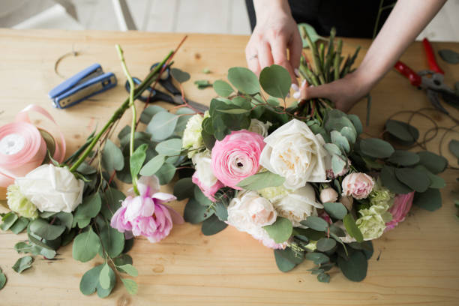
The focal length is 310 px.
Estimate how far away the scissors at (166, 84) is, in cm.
83.7
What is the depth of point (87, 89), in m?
0.803
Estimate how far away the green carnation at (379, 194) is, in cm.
55.7
